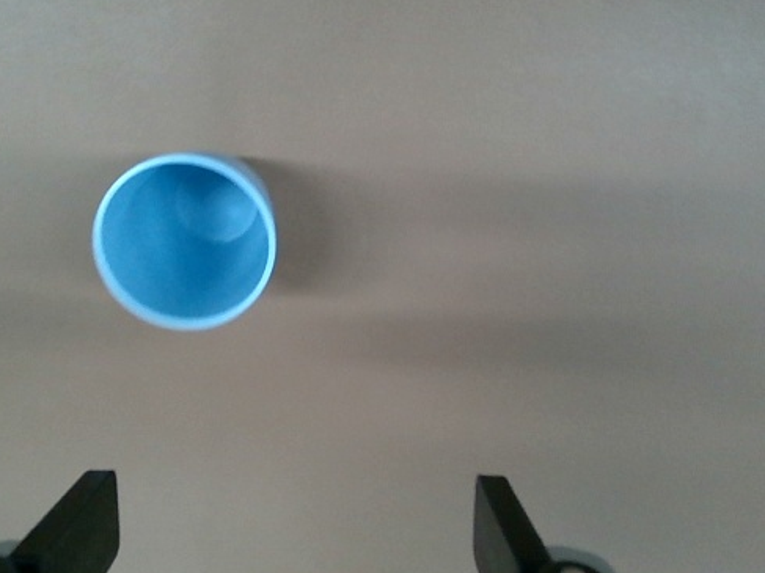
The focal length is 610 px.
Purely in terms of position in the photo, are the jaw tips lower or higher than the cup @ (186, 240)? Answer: Lower.
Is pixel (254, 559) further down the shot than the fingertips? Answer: Yes.
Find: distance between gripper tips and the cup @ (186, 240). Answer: ~22.5 centimeters.
